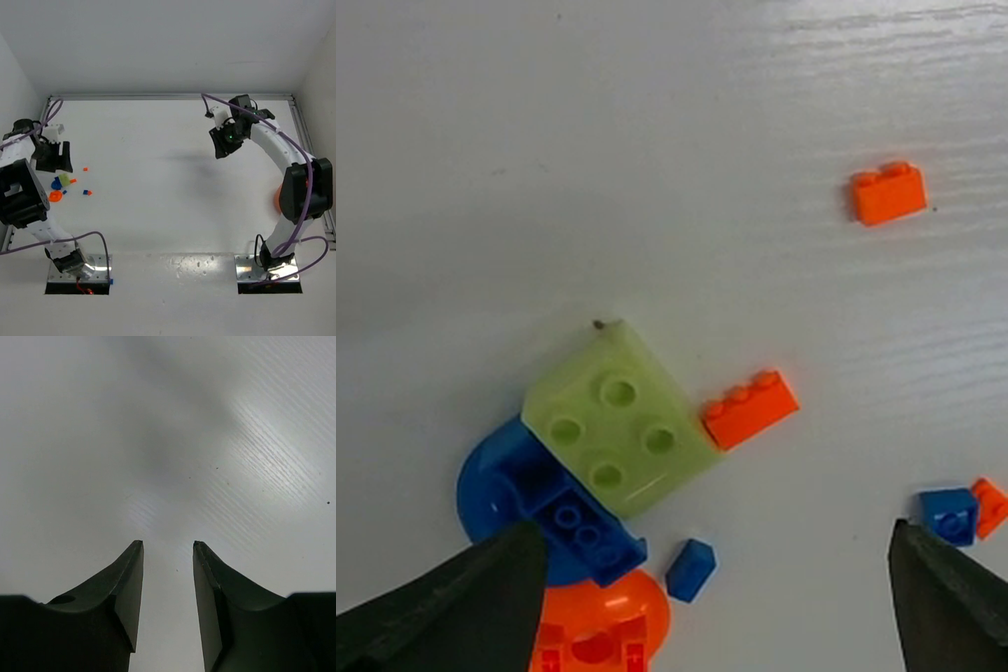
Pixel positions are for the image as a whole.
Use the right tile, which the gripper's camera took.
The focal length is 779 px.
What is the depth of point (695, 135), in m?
0.179
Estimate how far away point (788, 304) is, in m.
0.203
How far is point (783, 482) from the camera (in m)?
0.228
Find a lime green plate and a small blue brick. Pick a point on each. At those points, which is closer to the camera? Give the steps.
Lime green plate: at (612, 429), depth ≈ 18.9 cm
Small blue brick: at (690, 568), depth ≈ 22.6 cm
Compare the depths: 18.9 < 22.6
Closer: lime green plate
